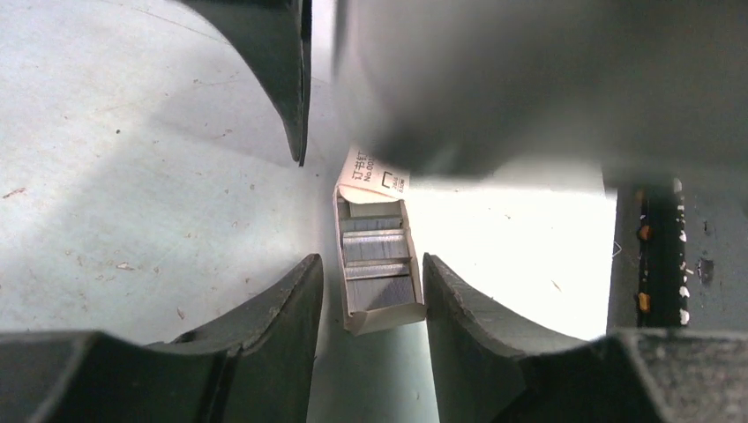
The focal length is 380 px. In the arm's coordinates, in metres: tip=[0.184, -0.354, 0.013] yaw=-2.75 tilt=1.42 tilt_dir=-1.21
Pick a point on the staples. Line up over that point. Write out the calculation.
Staples: pixel (377, 256)
Where the gripper would land: (371, 257)
Offset right in the picture ≈ 0.003 m
Offset up in the picture ≈ 0.001 m
Picture right, in the arm's axes = (cos(yaw), sin(yaw)) = (cos(-2.75), sin(-2.75)) = (-0.924, -0.382)
Picture up, in the arm's axes = (-sin(yaw), cos(yaw)) = (0.382, -0.924)
Move = offset right × picture right + offset up × picture up = 0.003 × (-0.924, -0.382) + 0.001 × (0.382, -0.924) = (-0.002, -0.002) m
New position = tip + move = (0.184, -0.354) + (-0.002, -0.002) = (0.182, -0.356) m
Length of the move = √((-0.002)² + (-0.002)²) = 0.003 m
Already lined up (within 0.02 m)? 0.003 < 0.02, so yes
